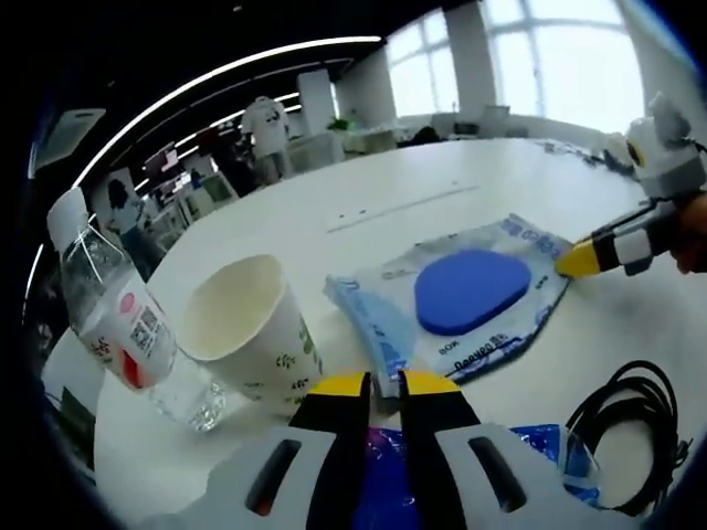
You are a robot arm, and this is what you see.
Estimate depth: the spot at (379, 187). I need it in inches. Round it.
18 inches.

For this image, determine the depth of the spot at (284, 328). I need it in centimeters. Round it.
9 centimeters.

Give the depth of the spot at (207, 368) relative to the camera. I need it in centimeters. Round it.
7 centimeters.

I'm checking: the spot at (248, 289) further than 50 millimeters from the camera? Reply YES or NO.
YES.

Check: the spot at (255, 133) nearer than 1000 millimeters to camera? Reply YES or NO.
NO.

